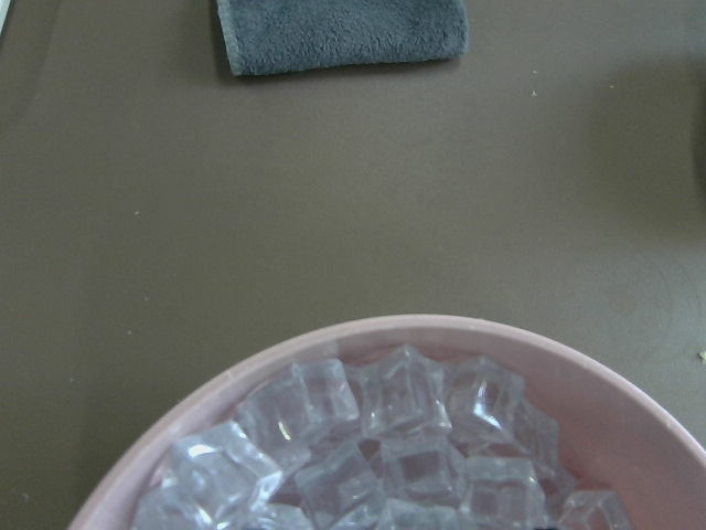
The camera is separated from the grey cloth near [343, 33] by 25.1 cm.
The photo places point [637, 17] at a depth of 29.3 cm.
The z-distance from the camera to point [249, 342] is 22.9 cm.
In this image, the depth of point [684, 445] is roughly 14.1 cm.
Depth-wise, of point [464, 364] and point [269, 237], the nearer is point [464, 364].
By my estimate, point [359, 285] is 24.0 cm from the camera.
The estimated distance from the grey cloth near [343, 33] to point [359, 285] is 12.4 cm.
